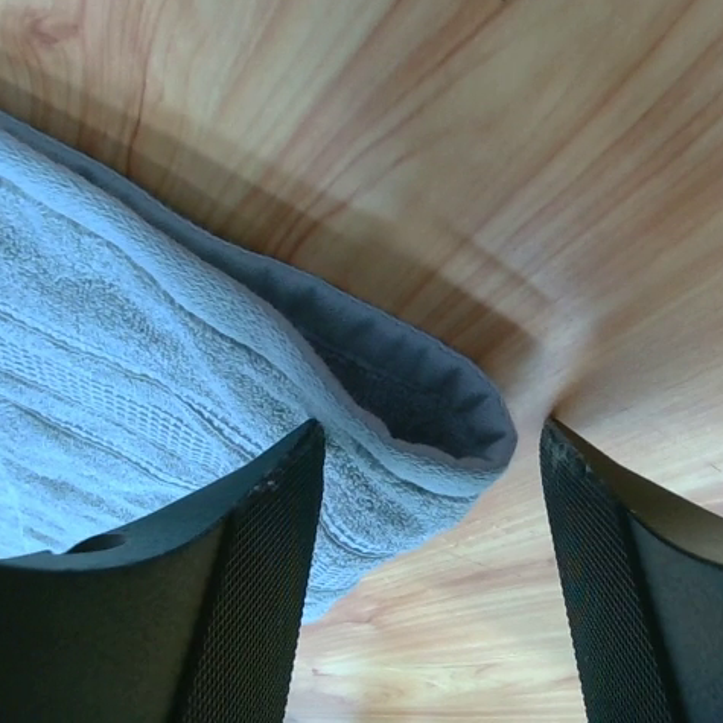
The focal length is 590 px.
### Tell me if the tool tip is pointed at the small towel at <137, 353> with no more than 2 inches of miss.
No

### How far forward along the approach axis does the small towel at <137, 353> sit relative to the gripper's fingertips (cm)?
Something like 2.1 centimetres.

